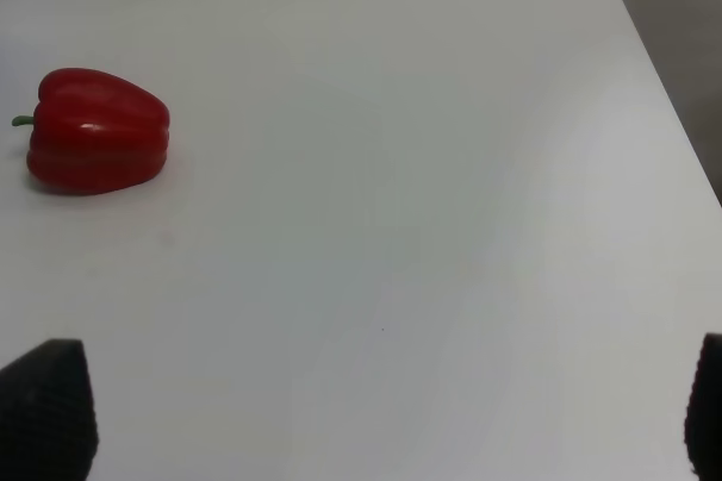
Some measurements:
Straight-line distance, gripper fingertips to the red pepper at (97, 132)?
38.5 cm
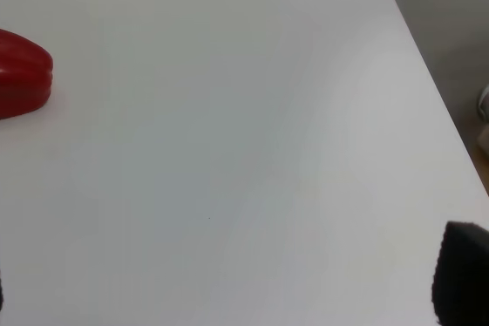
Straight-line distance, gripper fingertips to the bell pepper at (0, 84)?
39.0 cm
